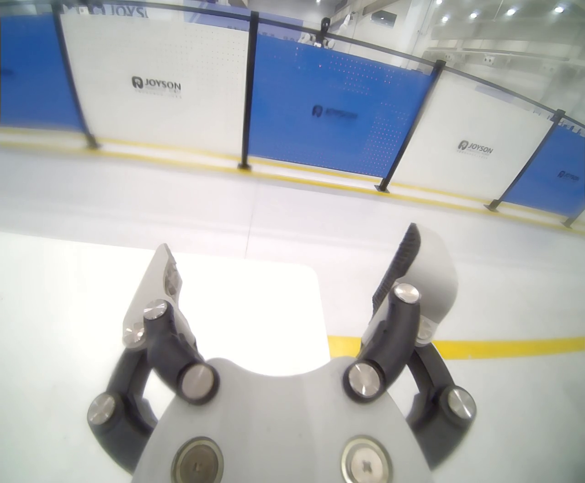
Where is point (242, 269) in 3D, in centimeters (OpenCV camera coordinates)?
(-9.0, 7.5, 45.9)

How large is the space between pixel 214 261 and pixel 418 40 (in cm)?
226.5

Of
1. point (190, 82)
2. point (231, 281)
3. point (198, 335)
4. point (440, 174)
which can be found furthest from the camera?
point (440, 174)

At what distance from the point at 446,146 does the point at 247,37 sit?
6.520 feet

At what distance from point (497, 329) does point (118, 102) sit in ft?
10.647

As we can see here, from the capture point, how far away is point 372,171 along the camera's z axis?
2.196m

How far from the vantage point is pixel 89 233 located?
1294 millimetres

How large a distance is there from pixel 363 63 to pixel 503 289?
1.968 m

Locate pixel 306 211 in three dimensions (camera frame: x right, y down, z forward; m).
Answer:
(0.167, -0.171, 1.748)

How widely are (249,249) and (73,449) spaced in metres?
1.170

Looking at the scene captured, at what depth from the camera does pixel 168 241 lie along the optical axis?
1.331m

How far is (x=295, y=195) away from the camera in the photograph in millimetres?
1876

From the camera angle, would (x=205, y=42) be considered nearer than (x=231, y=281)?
No

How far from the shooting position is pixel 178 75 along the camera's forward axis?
167.7 centimetres

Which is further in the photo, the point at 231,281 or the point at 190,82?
the point at 190,82

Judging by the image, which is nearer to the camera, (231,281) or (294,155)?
(231,281)

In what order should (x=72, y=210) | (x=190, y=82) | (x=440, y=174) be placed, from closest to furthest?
(x=72, y=210) → (x=190, y=82) → (x=440, y=174)

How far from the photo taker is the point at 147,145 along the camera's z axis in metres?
2.057

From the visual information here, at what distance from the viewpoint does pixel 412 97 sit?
176.5 cm

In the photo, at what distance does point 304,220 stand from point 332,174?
0.822 m

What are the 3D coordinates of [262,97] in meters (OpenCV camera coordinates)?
(-0.188, -1.117, 1.774)

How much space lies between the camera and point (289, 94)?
1.759 m

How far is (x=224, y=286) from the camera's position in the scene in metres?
0.425
